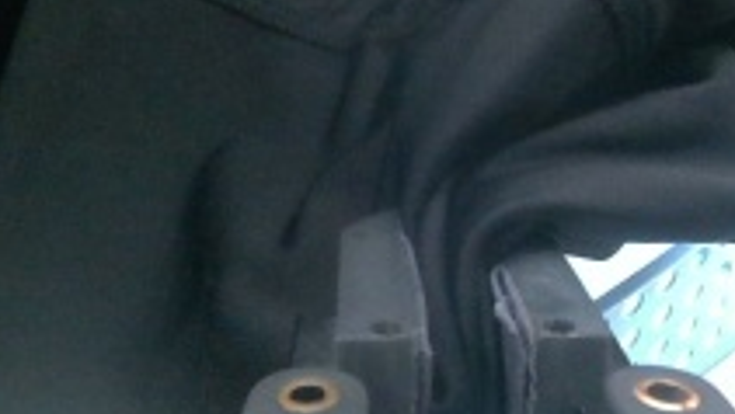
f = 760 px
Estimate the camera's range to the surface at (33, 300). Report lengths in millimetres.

179 millimetres.

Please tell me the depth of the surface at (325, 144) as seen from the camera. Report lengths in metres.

0.170 metres.

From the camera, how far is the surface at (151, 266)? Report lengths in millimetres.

176 millimetres.

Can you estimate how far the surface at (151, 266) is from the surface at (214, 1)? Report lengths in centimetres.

6.5 centimetres.

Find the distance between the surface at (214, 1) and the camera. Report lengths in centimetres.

18.3 centimetres.

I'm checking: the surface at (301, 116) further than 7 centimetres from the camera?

Yep.

